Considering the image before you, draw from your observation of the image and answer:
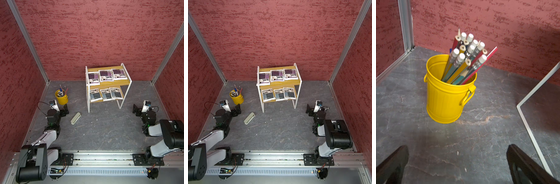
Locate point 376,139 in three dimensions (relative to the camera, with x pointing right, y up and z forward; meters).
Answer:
(-0.171, -0.083, 0.176)

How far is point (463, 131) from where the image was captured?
0.784 ft

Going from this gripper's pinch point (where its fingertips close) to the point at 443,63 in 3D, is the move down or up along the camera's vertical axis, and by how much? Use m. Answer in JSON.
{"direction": "up", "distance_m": 0.109}

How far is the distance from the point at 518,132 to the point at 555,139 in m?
0.108

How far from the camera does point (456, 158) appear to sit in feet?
0.657

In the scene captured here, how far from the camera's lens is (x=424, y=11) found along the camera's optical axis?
390 millimetres

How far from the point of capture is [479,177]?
0.628 feet

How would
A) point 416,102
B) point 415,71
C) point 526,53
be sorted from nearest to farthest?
point 416,102 → point 415,71 → point 526,53

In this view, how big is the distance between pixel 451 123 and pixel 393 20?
0.397 metres

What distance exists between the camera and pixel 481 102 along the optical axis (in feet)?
1.046

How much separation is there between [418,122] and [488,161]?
0.166m

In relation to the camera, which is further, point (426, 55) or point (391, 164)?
point (426, 55)

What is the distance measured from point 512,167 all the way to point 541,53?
1.674ft

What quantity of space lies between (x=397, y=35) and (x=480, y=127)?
446 mm

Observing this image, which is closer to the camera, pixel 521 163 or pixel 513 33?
pixel 521 163

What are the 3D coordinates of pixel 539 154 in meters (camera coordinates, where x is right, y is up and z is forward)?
(0.164, -0.135, 0.259)

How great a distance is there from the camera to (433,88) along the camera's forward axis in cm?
17.8

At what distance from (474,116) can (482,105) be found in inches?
1.86

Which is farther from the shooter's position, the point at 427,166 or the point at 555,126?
the point at 555,126

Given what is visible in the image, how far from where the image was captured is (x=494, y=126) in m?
0.276

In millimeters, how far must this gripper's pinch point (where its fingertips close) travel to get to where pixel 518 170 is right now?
50

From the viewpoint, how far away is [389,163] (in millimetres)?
67

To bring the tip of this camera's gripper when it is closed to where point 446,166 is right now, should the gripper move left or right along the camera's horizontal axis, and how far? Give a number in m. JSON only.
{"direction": "left", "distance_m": 0.030}

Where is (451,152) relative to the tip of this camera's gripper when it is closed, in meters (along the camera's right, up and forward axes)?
(-0.023, -0.063, 0.108)

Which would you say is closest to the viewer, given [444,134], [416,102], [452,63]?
[452,63]

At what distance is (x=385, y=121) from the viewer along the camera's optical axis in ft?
0.658

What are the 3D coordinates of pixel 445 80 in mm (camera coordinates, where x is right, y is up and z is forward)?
(-36, 17, 162)
